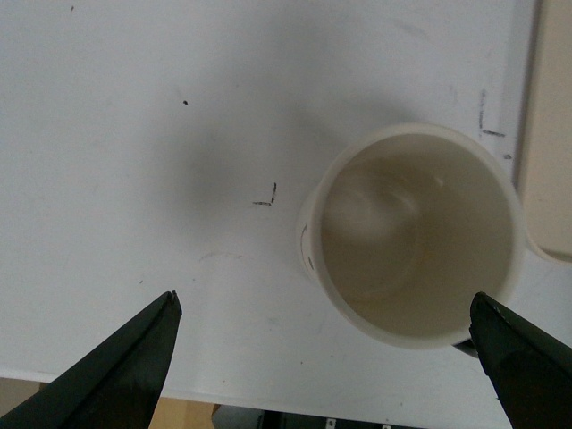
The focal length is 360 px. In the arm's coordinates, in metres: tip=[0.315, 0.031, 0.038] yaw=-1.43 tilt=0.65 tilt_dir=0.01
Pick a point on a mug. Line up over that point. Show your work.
Mug: pixel (411, 232)
Going straight down, the gripper lands at: (277, 277)
Gap right in the picture ≈ 0.087 m
Gap up in the picture ≈ 0.030 m
Picture right, in the arm's axes = (cos(yaw), sin(yaw)) = (cos(-1.43), sin(-1.43)) = (0.140, -0.990)
Picture up, in the arm's axes = (-sin(yaw), cos(yaw)) = (0.990, 0.140)
Move = gap right × picture right + gap up × picture up = 0.087 × (0.140, -0.990) + 0.030 × (0.990, 0.140) = (0.042, -0.082) m
Target = tip + move = (0.315, 0.031) + (0.042, -0.082) = (0.357, -0.051) m
Length of the move = √(0.042² + (-0.082)²) = 0.092 m
Lined up already (within 0.02 m)? 0.092 ≥ 0.02, so no
